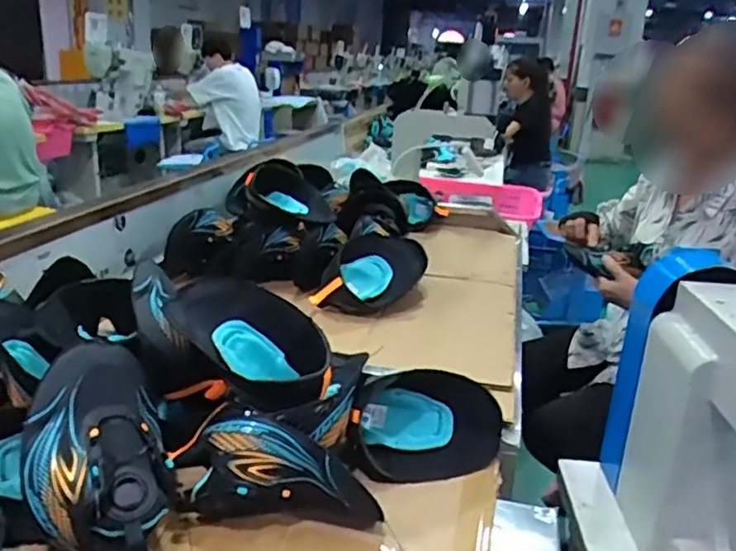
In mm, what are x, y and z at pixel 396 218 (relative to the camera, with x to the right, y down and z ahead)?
(62, -124, 1430)

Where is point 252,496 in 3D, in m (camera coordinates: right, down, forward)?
(-0.104, 0.198, 0.584)

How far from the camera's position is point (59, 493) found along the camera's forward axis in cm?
52.1

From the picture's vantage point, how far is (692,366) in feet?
2.30

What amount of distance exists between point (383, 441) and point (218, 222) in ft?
2.10

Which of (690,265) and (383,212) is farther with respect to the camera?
(383,212)

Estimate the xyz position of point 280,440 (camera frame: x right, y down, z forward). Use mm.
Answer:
(-79, 149, 588)

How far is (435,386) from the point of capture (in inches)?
29.18

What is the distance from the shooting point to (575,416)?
1.30 meters

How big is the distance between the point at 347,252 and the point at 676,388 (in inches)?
22.94

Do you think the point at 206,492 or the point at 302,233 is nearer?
the point at 206,492

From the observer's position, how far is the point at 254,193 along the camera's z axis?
3.913ft

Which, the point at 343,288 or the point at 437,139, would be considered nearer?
the point at 343,288

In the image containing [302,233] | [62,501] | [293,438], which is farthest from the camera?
[302,233]

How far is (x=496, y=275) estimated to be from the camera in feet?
4.50

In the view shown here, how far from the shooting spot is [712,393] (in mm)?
695

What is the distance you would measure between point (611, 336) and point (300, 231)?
0.84 metres

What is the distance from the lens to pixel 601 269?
135.6cm

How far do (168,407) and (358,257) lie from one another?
0.49 metres

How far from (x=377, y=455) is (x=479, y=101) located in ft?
4.29

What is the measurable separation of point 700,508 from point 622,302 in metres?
0.69

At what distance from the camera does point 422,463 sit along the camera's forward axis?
732 mm

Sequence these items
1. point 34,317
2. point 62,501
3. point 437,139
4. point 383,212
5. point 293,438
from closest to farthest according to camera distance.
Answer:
point 62,501, point 293,438, point 34,317, point 383,212, point 437,139
